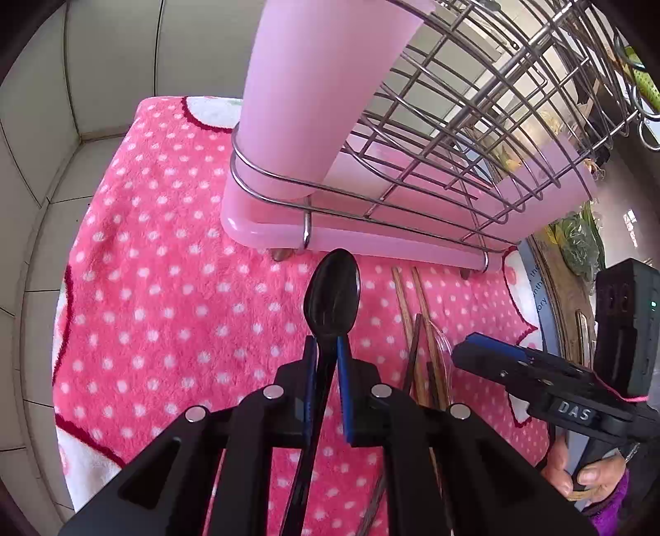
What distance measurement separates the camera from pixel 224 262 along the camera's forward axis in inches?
6.09

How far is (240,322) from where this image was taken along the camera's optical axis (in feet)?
0.475

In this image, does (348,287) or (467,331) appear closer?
(348,287)

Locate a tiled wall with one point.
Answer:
(62, 103)

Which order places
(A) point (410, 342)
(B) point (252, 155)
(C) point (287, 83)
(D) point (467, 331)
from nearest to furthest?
(C) point (287, 83)
(B) point (252, 155)
(A) point (410, 342)
(D) point (467, 331)

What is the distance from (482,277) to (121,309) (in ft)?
1.094

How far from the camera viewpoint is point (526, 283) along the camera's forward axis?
0.281m

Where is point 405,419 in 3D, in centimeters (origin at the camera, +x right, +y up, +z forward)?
(2.3, -4.2, 6.5)

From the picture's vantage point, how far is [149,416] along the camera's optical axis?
0.100 metres

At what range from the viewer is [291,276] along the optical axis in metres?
0.169

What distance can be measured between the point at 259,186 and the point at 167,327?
9.7cm

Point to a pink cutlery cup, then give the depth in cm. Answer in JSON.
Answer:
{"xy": [312, 91], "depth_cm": 7.7}

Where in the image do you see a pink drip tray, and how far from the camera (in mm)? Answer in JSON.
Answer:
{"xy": [371, 238], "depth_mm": 164}

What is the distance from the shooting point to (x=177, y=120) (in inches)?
6.67

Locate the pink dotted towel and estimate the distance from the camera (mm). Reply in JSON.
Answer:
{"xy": [164, 288], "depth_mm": 132}

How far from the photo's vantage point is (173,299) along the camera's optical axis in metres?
0.132

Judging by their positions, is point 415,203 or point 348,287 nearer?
point 348,287

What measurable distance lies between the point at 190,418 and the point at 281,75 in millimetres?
123

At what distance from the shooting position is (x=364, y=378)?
0.291 feet

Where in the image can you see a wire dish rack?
(474, 136)

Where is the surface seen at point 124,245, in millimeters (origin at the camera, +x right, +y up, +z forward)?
(-135, 22, 128)

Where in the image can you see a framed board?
[552,296]

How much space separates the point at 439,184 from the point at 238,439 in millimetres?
242
